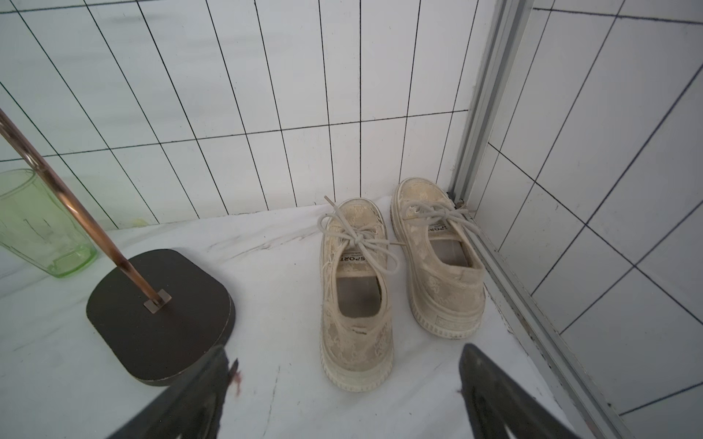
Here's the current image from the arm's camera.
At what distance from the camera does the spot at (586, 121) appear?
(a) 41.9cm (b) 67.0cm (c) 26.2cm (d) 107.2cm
(c)
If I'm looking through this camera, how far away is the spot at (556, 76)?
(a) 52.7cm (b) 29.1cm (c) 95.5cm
(b)
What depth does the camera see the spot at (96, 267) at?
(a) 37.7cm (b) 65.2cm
(a)
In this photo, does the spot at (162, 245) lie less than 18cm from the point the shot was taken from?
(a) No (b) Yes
(a)
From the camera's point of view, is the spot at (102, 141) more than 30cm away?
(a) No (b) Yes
(b)
